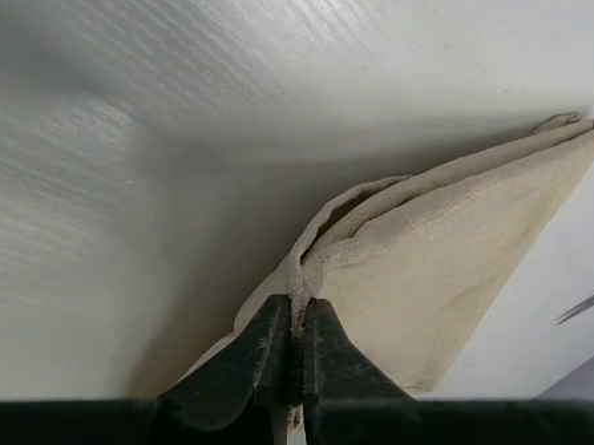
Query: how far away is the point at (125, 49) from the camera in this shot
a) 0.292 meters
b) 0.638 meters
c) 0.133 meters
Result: c
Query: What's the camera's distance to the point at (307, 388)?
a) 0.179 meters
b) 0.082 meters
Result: b
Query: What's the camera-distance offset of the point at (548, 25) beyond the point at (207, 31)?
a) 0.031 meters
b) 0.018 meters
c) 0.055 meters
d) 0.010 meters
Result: c
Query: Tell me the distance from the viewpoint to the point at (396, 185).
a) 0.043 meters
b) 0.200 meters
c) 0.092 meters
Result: b
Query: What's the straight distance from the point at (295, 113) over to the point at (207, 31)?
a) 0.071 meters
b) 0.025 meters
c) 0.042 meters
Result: c
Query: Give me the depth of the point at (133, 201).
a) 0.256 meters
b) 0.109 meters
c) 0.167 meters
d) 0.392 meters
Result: c
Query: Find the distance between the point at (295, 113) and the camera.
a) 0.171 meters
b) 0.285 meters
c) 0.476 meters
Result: a
